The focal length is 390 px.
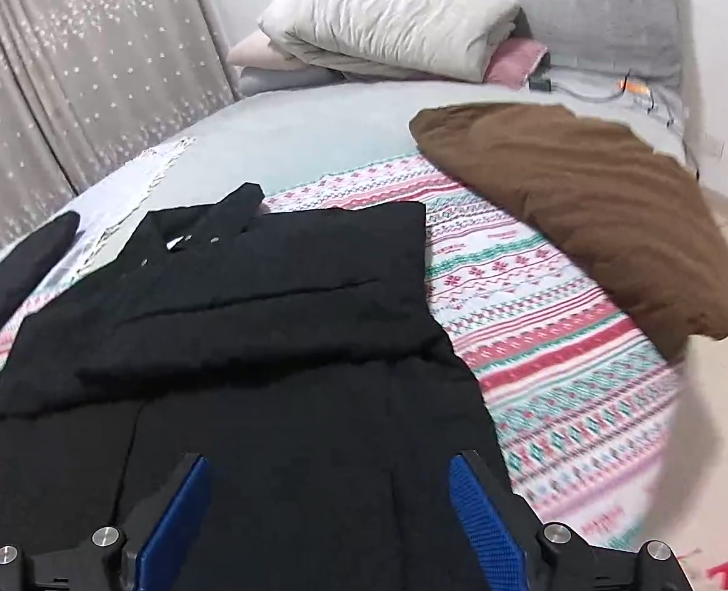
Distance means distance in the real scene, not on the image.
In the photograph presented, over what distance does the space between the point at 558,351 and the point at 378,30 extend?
120.0 centimetres

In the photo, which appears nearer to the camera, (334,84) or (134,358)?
(134,358)

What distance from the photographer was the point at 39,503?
0.735 feet

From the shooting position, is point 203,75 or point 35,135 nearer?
point 35,135

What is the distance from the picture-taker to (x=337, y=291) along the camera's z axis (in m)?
0.34

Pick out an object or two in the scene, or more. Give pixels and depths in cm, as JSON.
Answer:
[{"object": "brown garment", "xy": [592, 193], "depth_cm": 39.8}]

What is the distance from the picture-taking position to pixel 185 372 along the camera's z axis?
12.12 inches

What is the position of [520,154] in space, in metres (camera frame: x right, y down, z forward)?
(0.230, -0.213, 0.514)

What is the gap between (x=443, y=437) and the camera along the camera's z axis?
0.24 m

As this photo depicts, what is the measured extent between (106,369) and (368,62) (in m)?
1.29

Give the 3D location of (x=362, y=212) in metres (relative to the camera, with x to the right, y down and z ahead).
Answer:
(-0.001, -0.097, 0.442)

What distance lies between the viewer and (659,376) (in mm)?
266

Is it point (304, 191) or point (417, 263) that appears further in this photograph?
point (304, 191)

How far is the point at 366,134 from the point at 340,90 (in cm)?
59.8

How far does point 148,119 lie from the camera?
6.177ft

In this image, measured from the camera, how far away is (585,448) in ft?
0.77

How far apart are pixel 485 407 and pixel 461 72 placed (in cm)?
110.7

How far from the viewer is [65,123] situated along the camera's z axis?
1.51m
